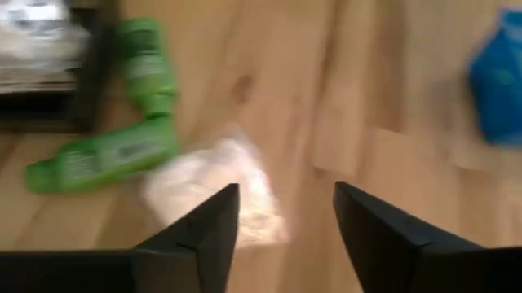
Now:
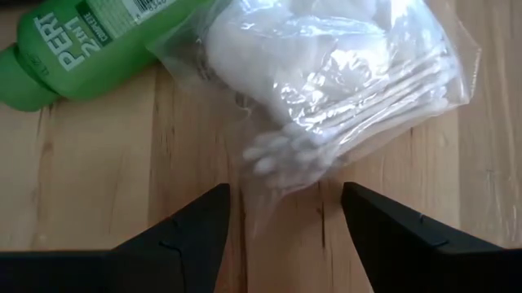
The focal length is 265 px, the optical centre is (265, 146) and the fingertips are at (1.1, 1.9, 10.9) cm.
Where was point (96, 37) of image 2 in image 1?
[95, 167]
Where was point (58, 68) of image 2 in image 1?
[68, 177]
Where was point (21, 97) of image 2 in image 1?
[39, 185]
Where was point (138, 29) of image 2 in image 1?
[116, 168]
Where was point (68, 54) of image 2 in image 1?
[77, 171]
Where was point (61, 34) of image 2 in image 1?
[77, 162]
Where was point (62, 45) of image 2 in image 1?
[75, 167]
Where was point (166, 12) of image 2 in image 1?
[133, 163]
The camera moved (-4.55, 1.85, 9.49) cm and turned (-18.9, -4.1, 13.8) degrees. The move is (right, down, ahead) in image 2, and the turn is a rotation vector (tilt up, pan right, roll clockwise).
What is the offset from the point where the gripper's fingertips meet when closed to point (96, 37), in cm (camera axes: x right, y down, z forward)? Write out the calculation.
Match in image 1: (95, 167)
Lens distortion: small
With the camera's turn undone = (95, 167) rotated by (18.9, 4.1, -13.8) degrees = (119, 117)
Disparity in y = 117 − 37 = 80 px
Pixels from centre = 117 − 146 = -29 px
Depth = (focal length × move down − pixels from centre × move ahead) ÷ disparity = (265 × 1.85 − (-29) × 9.49) ÷ 80 = (490.25 − (-275.21)) ÷ 80 = 765.46 ÷ 80 = 9.6 cm
Right of the camera = (x − centre x) × depth ÷ focal length = (96 − 265) × 9.6 ÷ 265 = -6.1 cm
Down from the camera = (y − centre y) × depth ÷ focal length = (37 − 146) × 9.6 ÷ 265 = -3.9 cm
From the fingertips = (right, down, depth) − fingertips = (-6.1, -3.9, 9.6) − (1.1, 1.9, 10.9) = (-7.2, -5.8, -1.3) cm
Would the fingertips close on that exact spot? no
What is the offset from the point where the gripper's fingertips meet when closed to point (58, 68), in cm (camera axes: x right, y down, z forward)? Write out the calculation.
Match in image 1: (68, 177)
Lens distortion: small
With the camera's turn undone = (68, 177) rotated by (18.9, 4.1, -13.8) degrees = (100, 132)
Disparity in y = 132 − 68 = 64 px
Pixels from centre = 132 − 146 = -14 px
Depth = (focal length × move down − pixels from centre × move ahead) ÷ disparity = (265 × 1.85 − (-14) × 9.49) ÷ 64 = (490.25 − (-132.86)) ÷ 64 = 623.11 ÷ 64 = 9.7 cm
Right of the camera = (x − centre x) × depth ÷ focal length = (58 − 265) × 9.7 ÷ 265 = -7.6 cm
Down from the camera = (y − centre y) × depth ÷ focal length = (68 − 146) × 9.7 ÷ 265 = -2.9 cm
From the fingertips = (right, down, depth) − fingertips = (-7.6, -2.9, 9.7) − (1.1, 1.9, 10.9) = (-8.7, -4.8, -1.2) cm
Would the fingertips close on that exact spot? no
